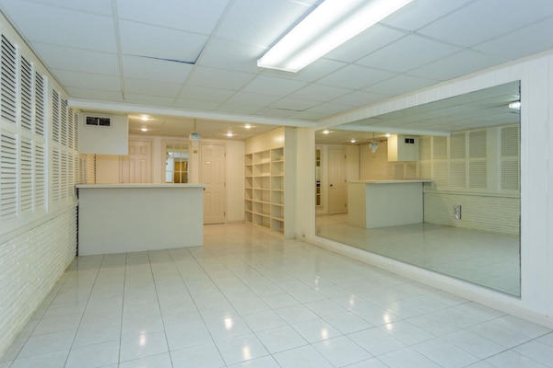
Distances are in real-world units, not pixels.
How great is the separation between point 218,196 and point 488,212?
6347 mm

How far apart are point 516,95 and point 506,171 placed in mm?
846

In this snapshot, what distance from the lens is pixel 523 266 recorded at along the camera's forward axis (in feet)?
9.03

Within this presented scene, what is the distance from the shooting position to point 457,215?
4.30 m

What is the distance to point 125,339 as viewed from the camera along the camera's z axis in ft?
7.48

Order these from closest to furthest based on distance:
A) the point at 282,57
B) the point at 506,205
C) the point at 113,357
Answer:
the point at 113,357, the point at 282,57, the point at 506,205

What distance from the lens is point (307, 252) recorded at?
204 inches

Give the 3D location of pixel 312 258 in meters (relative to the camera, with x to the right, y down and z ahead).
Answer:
(0.58, 1.21, 4.76)

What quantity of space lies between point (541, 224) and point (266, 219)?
5.98 meters

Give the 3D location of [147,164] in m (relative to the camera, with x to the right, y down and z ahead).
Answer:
(-3.35, -0.51, 7.67)

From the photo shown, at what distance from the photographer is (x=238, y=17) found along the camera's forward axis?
2092 millimetres

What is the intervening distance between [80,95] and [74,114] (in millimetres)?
684

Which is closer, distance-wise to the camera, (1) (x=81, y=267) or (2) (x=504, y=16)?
(2) (x=504, y=16)

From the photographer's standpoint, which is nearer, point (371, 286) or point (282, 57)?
point (282, 57)

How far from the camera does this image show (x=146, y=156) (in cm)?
766

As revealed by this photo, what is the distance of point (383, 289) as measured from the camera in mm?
3423

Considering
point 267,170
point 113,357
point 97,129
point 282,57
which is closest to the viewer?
point 113,357

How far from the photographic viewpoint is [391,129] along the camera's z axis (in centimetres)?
473

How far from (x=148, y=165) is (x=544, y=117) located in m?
7.58

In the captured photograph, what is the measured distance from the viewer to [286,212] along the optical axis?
640cm

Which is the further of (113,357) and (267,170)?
(267,170)

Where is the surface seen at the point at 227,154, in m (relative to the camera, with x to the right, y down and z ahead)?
(-1.43, -0.86, 8.54)

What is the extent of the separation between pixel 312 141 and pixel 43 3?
4.58m
